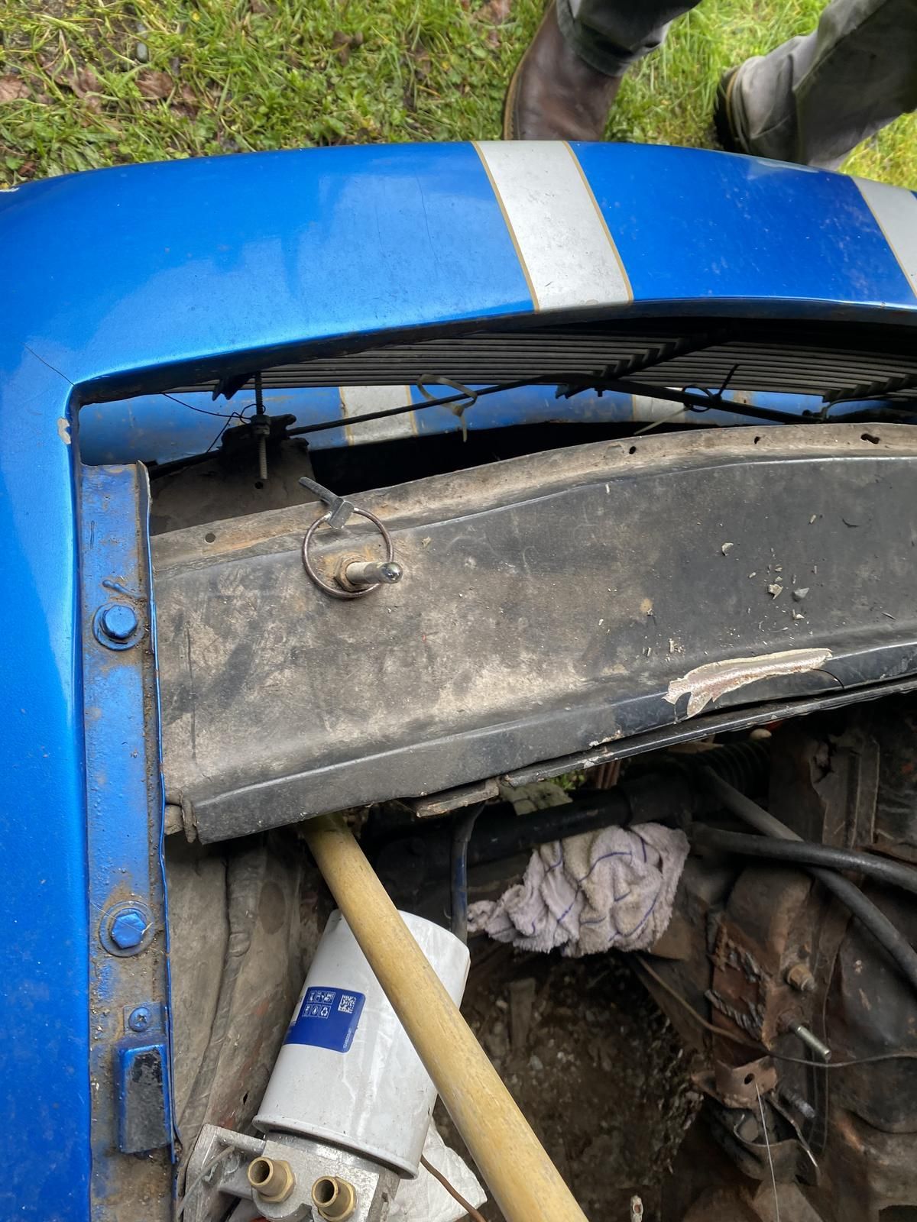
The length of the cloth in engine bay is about 18.4 cm.
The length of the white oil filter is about 13.6 cm.
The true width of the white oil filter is 8.2 cm.
